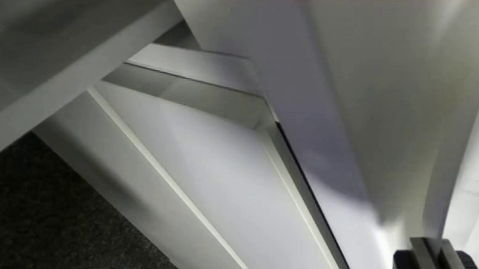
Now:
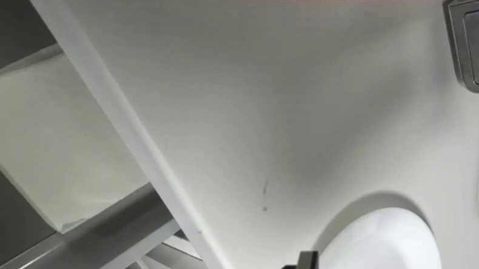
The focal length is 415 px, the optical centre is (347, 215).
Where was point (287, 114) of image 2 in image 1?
out of view
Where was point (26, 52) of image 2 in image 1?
out of view
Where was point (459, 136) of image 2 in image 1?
out of view
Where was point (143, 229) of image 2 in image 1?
[106, 23]
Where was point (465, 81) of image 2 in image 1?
out of view
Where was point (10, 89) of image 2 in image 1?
out of view
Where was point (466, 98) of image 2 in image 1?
out of view
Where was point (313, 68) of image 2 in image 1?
out of view
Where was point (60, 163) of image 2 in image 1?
out of view
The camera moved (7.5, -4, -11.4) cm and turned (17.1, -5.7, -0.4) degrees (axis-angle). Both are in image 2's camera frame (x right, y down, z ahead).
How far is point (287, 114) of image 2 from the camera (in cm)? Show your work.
In image 1: out of view, so can't triangulate
Estimated depth: about 25.8 cm
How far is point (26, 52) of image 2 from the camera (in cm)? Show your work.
In image 1: out of view, so can't triangulate
Estimated depth: about 29.3 cm
